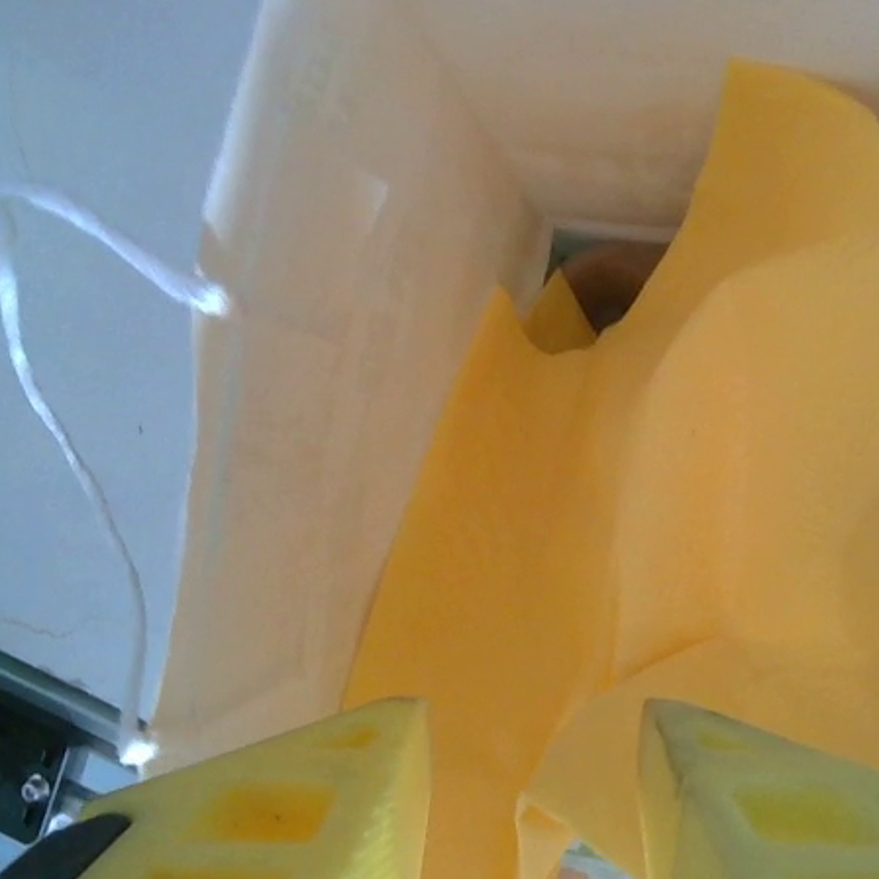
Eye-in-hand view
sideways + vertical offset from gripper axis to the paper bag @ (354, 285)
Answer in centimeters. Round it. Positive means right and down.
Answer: (-4, -3)
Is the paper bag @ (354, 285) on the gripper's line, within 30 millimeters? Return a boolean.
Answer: False
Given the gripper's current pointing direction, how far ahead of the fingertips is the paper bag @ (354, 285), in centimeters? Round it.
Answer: 9
